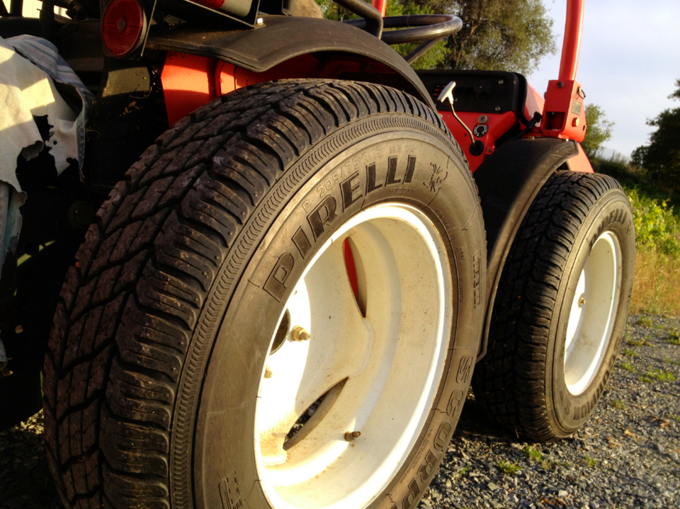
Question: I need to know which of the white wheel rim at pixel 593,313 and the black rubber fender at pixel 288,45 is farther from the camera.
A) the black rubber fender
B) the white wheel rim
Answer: B

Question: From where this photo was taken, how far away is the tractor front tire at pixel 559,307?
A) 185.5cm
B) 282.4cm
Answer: A

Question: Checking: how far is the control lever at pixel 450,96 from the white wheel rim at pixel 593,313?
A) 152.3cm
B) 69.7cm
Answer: B

